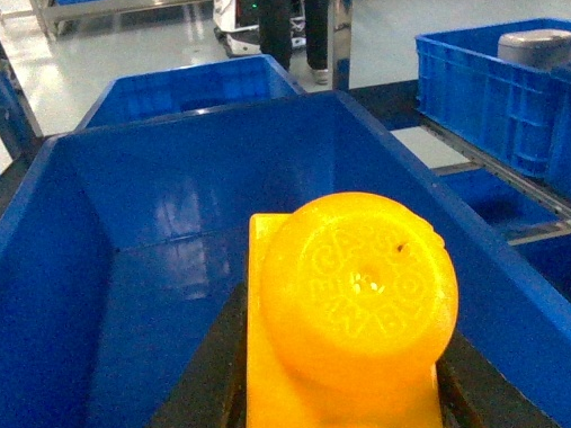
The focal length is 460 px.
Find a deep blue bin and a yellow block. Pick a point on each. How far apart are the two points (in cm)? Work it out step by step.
Deep blue bin: at (136, 98), depth ≈ 93.4 cm
Yellow block: at (354, 287), depth ≈ 6.4 cm
Difference in the image plane ≈ 37.2 cm
Depth difference = 93.4 - 6.4 = 87.0 cm
Total distance = √(difference in the image plane² + depth difference²) = √(37.2² + 87.0²) = 94.6 cm
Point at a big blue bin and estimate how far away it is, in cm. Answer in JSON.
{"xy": [110, 262], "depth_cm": 58.5}
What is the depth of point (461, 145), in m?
0.904
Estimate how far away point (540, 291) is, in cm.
25.1
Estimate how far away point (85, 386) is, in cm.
42.2
